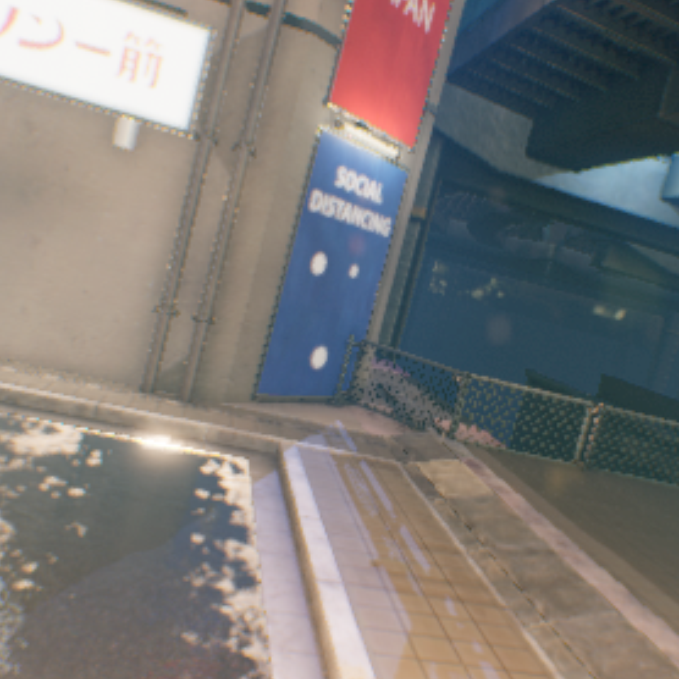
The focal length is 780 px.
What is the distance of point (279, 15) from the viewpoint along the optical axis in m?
11.2

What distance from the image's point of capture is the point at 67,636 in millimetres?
5131

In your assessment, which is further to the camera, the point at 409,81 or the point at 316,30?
the point at 409,81

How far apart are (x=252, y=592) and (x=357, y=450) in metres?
4.99

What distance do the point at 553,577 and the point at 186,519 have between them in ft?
11.6

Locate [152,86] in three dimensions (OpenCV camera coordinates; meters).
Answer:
(-2.50, -3.50, 11.26)

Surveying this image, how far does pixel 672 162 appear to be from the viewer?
27081 millimetres

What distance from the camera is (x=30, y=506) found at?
7.10 m

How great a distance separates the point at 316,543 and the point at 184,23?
7.69 metres

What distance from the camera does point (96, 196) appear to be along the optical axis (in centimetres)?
1158

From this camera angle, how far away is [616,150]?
2228 cm

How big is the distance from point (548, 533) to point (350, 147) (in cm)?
727

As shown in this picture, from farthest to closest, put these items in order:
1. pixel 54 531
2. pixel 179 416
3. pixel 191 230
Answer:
pixel 191 230 → pixel 179 416 → pixel 54 531

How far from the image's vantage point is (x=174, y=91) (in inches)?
445

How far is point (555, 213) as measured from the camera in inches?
1121

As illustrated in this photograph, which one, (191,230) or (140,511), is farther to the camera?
(191,230)

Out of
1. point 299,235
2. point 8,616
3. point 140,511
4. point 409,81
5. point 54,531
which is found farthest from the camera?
point 409,81

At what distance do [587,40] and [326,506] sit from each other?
52.1ft

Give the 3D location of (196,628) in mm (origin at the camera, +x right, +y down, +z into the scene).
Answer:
(-959, 2023, 5562)

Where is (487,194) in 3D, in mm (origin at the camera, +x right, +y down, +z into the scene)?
(5528, -5283, 28101)

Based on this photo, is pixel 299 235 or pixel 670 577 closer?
pixel 670 577

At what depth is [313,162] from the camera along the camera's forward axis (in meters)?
12.3

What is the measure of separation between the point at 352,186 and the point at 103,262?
4.17 metres
